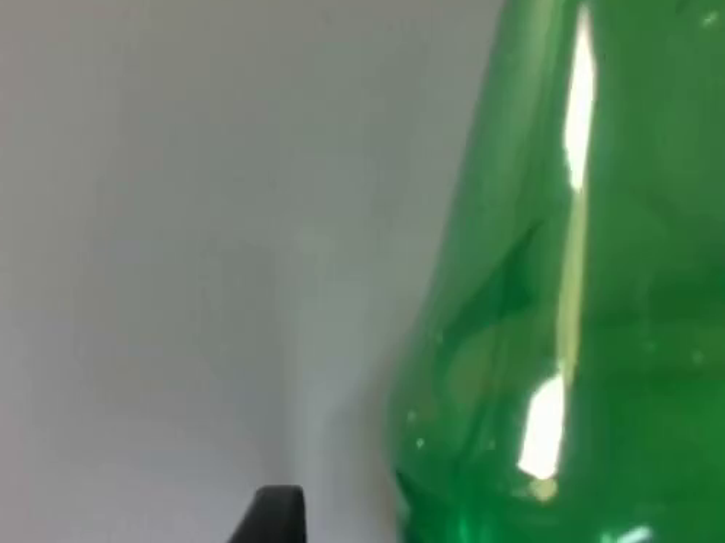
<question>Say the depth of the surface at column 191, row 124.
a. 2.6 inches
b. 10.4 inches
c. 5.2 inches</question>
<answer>c.</answer>
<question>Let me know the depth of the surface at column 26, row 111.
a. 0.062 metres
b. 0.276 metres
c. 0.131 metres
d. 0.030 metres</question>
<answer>c.</answer>
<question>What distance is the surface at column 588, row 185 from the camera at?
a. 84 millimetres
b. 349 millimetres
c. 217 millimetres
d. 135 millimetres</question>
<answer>d.</answer>
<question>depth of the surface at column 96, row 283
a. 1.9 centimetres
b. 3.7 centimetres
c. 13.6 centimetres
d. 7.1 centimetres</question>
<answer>c.</answer>
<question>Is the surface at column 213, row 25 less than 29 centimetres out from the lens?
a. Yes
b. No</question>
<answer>a.</answer>
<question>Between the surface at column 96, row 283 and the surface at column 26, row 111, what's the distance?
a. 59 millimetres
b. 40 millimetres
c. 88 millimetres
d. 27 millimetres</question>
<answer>d.</answer>
